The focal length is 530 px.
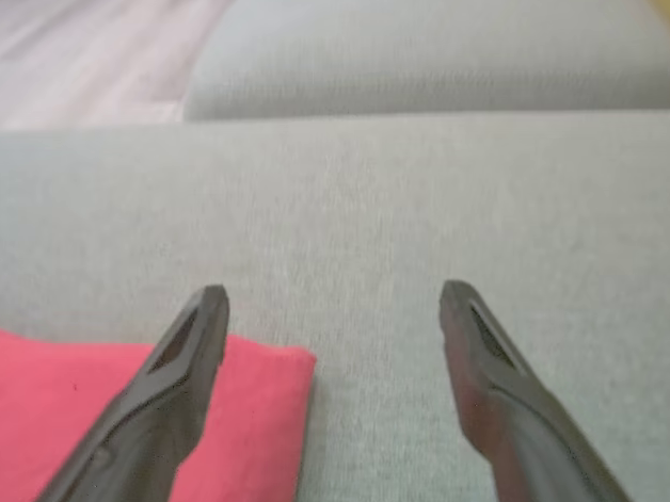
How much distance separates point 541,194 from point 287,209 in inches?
5.91

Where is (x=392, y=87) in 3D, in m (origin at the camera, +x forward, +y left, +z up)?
(0.535, -0.058, 0.166)

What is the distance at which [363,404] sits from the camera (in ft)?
0.714

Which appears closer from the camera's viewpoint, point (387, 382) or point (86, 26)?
point (387, 382)

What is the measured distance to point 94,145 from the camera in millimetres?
408

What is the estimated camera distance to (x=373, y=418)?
0.213 m

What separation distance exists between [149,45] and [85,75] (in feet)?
0.725

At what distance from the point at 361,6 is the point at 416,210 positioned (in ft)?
1.318

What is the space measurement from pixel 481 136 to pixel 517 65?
7.72 inches

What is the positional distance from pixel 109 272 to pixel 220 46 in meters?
0.410

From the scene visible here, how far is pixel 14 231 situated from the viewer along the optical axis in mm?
322

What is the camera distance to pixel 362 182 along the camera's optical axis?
13.02 inches

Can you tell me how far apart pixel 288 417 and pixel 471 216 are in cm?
16.2

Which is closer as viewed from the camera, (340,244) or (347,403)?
(347,403)

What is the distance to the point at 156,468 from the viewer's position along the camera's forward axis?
72 millimetres

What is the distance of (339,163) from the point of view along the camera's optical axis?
1.156 feet

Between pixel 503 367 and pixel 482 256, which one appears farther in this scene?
pixel 482 256

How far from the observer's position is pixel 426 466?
0.199 metres

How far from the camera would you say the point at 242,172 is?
1.156 ft

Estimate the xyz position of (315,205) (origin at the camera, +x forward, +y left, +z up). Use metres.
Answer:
(0.315, 0.012, 0.028)

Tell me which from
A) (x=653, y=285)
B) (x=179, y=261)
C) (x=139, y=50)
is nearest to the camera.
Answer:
(x=653, y=285)

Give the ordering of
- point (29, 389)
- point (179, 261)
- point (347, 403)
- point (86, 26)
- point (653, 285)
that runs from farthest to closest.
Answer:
point (86, 26), point (179, 261), point (653, 285), point (347, 403), point (29, 389)

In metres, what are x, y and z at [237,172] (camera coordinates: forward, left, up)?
(0.353, 0.066, 0.053)
